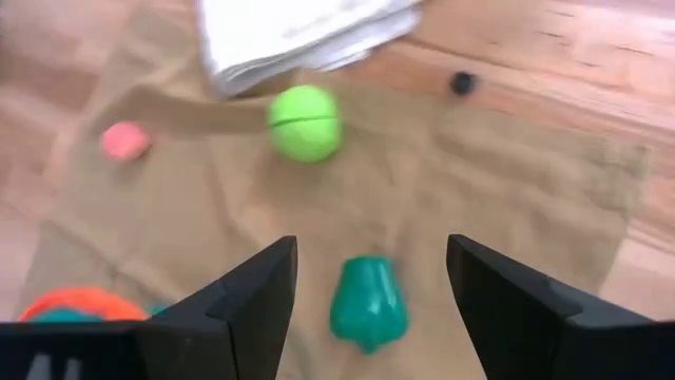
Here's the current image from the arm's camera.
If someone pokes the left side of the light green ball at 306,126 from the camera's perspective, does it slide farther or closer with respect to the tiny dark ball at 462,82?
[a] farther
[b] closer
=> b
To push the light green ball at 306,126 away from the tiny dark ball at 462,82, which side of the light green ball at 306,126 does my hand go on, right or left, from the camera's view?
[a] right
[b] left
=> a
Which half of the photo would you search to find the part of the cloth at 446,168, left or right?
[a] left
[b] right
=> b
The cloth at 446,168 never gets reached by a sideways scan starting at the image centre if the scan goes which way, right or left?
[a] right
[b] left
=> b
